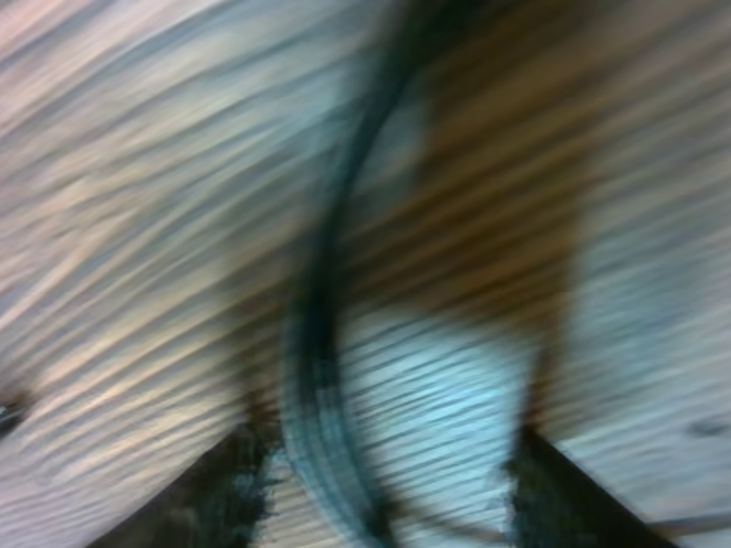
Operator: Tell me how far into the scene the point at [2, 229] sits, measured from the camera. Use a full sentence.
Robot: Relative to the camera, the point at [2, 229] sits at a depth of 3in.
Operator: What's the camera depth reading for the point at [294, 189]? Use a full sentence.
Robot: The camera is separated from the point at [294, 189] by 3in.
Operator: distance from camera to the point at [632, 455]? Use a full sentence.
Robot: The distance from the camera to the point at [632, 455] comes out to 4in.
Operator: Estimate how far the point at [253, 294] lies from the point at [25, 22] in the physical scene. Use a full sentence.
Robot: The distance of the point at [25, 22] from the point at [253, 294] is about 2in.
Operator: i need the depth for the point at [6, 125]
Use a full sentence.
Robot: The range from the camera to the point at [6, 125] is 3in.
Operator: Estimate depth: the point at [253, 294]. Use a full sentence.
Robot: The distance between the lens and the point at [253, 294] is 3in.
